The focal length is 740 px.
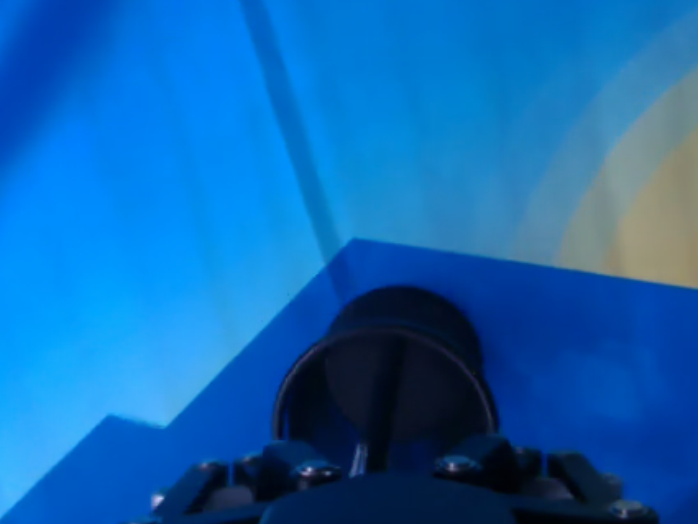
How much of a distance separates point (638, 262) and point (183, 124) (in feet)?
0.761

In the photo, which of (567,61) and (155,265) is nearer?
(567,61)

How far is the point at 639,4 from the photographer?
1.088ft

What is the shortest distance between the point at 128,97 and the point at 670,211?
26.8cm

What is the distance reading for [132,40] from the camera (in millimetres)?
365

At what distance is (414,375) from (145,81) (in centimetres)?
19.3

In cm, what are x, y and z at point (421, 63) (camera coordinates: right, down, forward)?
(3.4, -9.4, 34.9)

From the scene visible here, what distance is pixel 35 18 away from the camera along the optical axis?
0.367 m

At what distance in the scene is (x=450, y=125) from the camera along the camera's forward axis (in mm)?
352

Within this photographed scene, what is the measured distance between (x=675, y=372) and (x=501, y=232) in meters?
0.111

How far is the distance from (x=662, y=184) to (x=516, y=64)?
0.090 metres

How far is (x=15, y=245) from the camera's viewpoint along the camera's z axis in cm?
39.2

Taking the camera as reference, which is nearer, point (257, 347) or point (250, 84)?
point (250, 84)

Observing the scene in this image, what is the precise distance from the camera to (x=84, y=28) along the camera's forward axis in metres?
0.366

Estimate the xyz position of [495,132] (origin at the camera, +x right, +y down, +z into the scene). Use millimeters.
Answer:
(70, -62, 350)

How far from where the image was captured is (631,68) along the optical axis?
33.7 centimetres

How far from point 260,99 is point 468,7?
0.356 feet

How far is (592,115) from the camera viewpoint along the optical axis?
34.3cm

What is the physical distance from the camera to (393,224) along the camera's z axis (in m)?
0.365

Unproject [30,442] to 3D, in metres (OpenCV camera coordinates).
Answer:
(-0.168, 0.096, 0.411)

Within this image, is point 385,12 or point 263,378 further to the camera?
point 263,378
